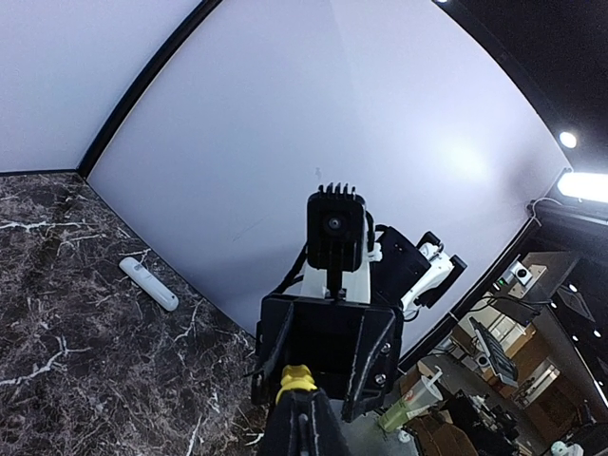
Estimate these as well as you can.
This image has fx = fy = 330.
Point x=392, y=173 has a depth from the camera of 29.1 in.
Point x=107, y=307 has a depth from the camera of 18.7 in.
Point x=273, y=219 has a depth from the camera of 30.5 in.
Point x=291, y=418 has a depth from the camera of 2.9 in.
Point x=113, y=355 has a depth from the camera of 16.0 in.
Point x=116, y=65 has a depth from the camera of 23.9 in.
